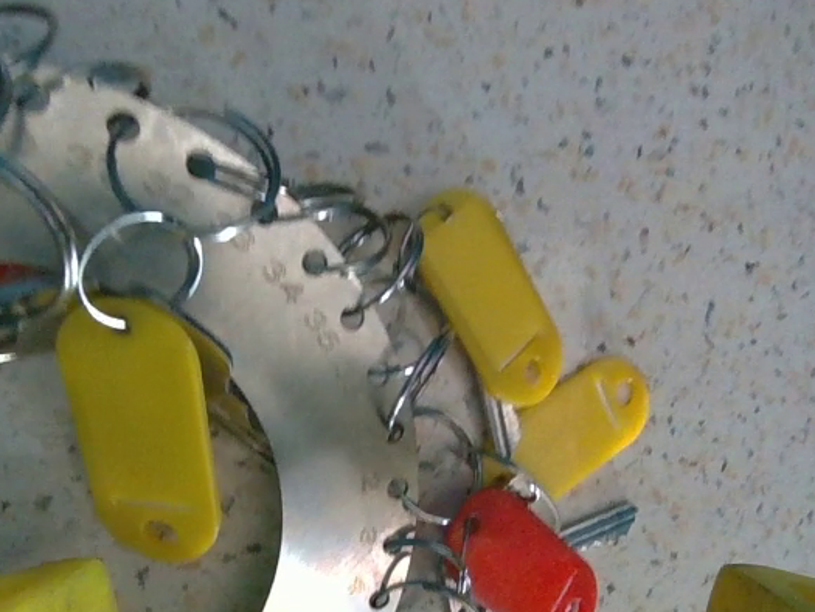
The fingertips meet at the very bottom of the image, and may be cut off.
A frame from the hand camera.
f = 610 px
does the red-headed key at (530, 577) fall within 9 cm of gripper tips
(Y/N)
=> Y
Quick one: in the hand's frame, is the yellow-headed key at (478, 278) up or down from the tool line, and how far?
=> 3.3 cm up
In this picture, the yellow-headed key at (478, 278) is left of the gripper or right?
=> right
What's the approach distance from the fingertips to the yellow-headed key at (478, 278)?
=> 5.2 cm
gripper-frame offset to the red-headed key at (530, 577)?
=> 2.6 cm right, 2.4 cm down and 2.7 cm forward
